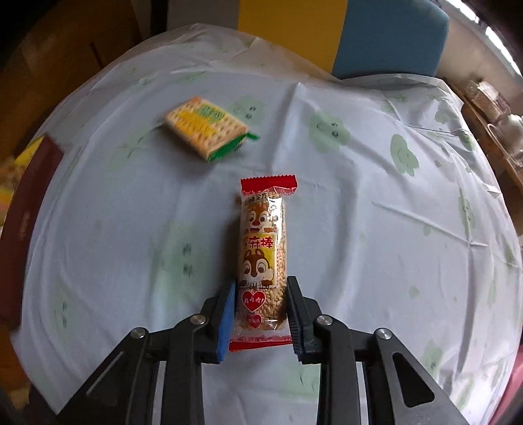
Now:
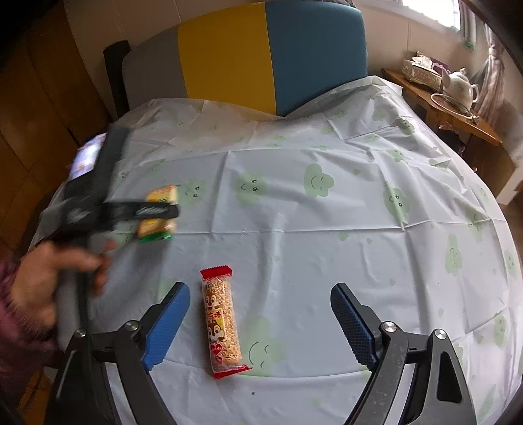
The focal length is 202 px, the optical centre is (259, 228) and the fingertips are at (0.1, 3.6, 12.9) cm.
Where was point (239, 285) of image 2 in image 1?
[305, 260]
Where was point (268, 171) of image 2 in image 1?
[350, 121]
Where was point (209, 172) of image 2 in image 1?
[270, 96]
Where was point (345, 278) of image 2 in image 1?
[422, 284]
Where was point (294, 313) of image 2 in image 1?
[368, 315]
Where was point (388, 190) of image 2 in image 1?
[462, 198]
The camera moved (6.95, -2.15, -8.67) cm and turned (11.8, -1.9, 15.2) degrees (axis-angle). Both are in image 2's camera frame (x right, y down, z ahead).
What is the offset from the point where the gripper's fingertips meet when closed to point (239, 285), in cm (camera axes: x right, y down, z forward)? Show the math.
In image 1: (305, 260)
Lens distortion: small
Corrected for the turn = (305, 260) rotated by (-11.8, 1.9, -15.2) degrees = (327, 289)
Shift in x = 327 - 239 = 88 px
Pixels from centre = 327 - 259 = 68 px
Depth = (focal length · move right - pixels from centre · move ahead) / shift = (202 · 6.95 - 68 · (-8.67)) / 88 = (1403.9 - (-589.56)) / 88 = 1993.46 / 88 = 22.7 cm
Right of the camera ≈ -2.3 cm
Down from the camera ≈ 6.6 cm
Offset = (right, down, depth) - fingertips = (-2.3, 6.6, 22.7) - (0.1, 3.6, 12.9) = (-2.4, 3.0, 9.8) cm
Between the fingers? no
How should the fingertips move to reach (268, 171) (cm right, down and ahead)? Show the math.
In image 1: (350, 121)
Lens distortion: too large to triangulate
Estimated depth ≈ 30.6 cm
Right of the camera ≈ 1.4 cm
Down from the camera ≈ -8.9 cm
Offset = (right, down, depth) - fingertips = (1.4, -8.9, 30.6) - (0.1, 3.6, 12.9) = (1.3, -12.5, 17.7) cm
Between the fingers? no
